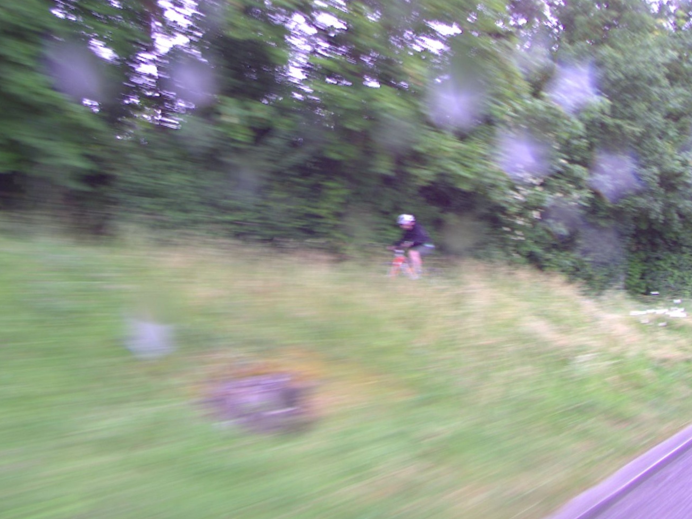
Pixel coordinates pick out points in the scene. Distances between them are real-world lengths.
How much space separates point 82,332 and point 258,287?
2.51 meters

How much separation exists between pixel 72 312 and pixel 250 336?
70.6 inches

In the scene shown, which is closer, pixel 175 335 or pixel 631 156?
pixel 175 335

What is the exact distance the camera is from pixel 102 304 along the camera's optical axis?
16.4ft

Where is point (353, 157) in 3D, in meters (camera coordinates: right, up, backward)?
(0.14, 2.13, -11.47)

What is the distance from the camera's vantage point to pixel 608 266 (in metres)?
16.6

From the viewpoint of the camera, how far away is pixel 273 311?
633 cm

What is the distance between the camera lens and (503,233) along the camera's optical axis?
1486 centimetres

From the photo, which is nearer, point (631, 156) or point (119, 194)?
point (119, 194)

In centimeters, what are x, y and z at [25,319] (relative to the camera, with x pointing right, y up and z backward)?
(-279, -50, -439)

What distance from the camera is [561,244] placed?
16562 mm

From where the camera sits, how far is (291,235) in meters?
11.4

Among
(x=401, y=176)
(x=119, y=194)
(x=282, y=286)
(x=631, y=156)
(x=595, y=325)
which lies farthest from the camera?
(x=631, y=156)

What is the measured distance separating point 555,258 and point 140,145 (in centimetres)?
1156

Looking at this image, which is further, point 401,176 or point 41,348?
point 401,176

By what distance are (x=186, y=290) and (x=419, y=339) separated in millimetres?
2890

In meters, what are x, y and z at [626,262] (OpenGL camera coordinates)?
(8.67, -0.10, -17.13)

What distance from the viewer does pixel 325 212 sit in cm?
1146

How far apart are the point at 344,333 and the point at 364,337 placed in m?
0.26

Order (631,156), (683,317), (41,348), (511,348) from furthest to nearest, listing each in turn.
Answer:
(631,156), (683,317), (511,348), (41,348)

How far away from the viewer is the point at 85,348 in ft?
14.4

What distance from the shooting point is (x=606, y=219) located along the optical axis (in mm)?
15572

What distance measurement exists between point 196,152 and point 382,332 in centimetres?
562
